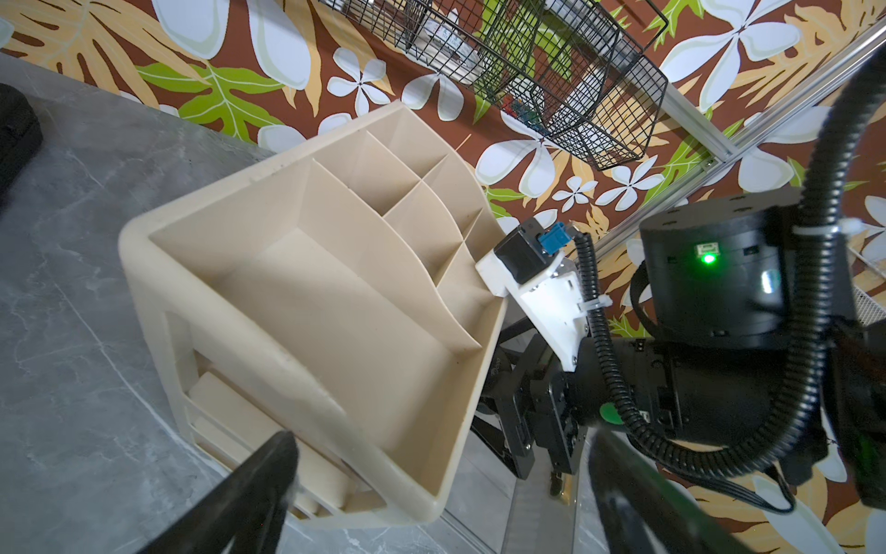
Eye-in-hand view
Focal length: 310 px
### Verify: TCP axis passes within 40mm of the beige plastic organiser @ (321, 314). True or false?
false

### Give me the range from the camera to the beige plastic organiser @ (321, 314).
around 178mm

